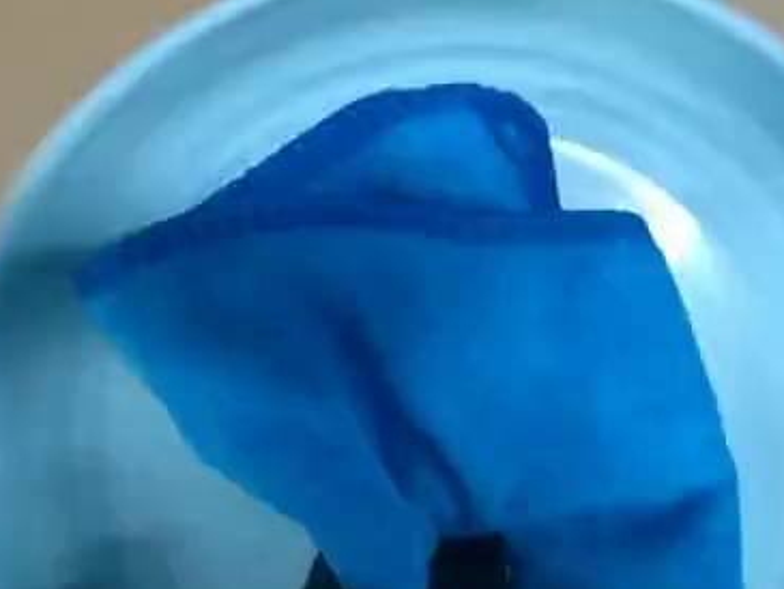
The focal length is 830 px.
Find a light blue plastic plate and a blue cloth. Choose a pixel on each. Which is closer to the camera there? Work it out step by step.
Light blue plastic plate: at (89, 549), depth ≈ 16.9 cm
Blue cloth: at (413, 351), depth ≈ 12.9 cm
Comparison: 12.9 < 16.9
Answer: blue cloth
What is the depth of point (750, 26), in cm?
14.6
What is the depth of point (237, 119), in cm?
15.9
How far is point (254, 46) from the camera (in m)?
0.151
